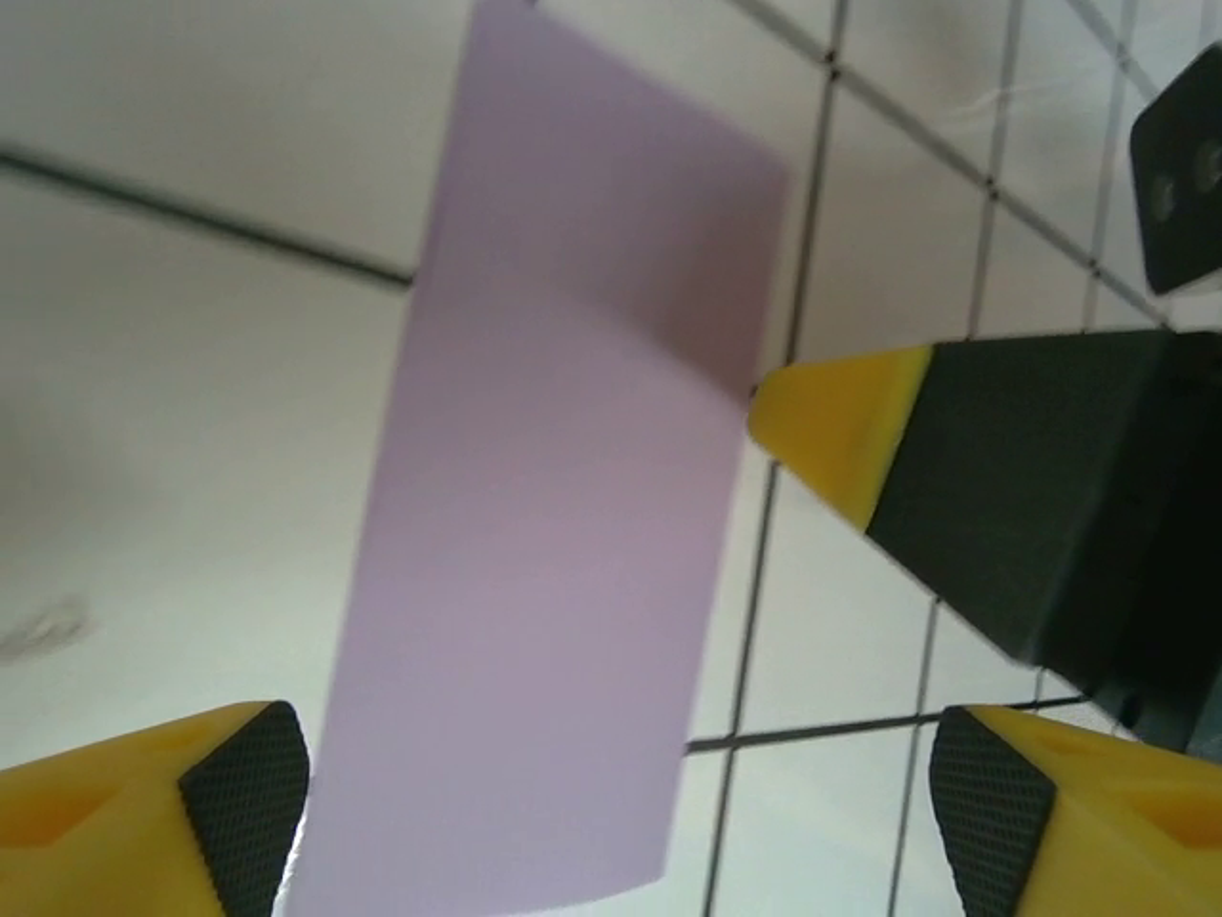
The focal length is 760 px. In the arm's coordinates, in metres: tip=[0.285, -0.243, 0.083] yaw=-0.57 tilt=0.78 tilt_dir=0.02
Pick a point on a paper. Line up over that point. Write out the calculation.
Paper: pixel (554, 535)
Spot straight below the gripper: (384, 616)
Gap right in the image: about 0.040 m
Gap up in the image: about 0.013 m
Image right, in the arm's axes = (cos(yaw), sin(yaw)) = (cos(-0.57), sin(-0.57)) = (0.842, -0.540)
Image up, in the arm's axes = (-sin(yaw), cos(yaw)) = (0.540, 0.842)
Move = gap right * image right + gap up * image up = 0.040 * (0.842, -0.540) + 0.013 * (0.540, 0.842) = (0.041, -0.011) m
Target = tip + move = (0.285, -0.243) + (0.041, -0.011) = (0.326, -0.254) m
Length of the move = sqrt(0.041^2 + (-0.011)^2) = 0.042 m
Lined up already (within 0.02 m)? 0.042 >= 0.02, so no
